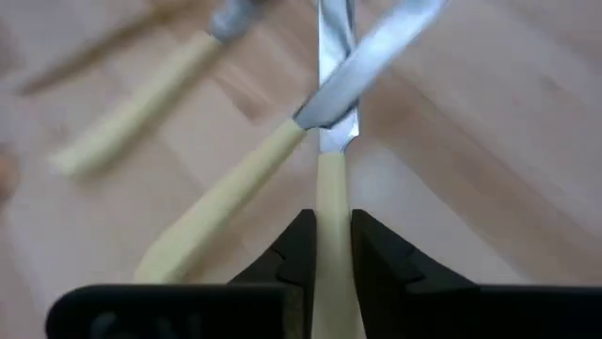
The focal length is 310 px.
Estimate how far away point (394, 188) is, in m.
0.148
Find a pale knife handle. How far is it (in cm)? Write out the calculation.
Location: (90, 152)
Edge pixels: (63, 173), (218, 41)
Size in pixels = sqrt((218 - 63)**2 + (173 - 41)**2) = 204 px
Actual size ~ 11.5 cm
Distance from the camera = focal length * actual size / size in pixels = 310 * 11.5 / 204 = 17.5 cm
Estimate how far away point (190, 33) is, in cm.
19.1
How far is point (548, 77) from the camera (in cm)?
15.9
